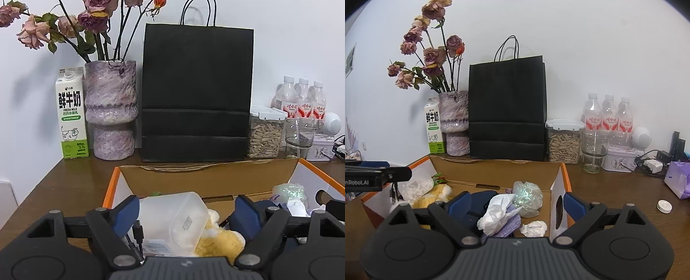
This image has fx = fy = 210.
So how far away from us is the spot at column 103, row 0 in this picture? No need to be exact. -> Approx. 32 cm.
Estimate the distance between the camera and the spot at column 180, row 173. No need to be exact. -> Approx. 34 cm.
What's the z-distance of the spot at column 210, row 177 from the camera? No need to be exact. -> Approx. 34 cm.
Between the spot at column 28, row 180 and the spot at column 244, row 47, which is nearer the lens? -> The spot at column 244, row 47.
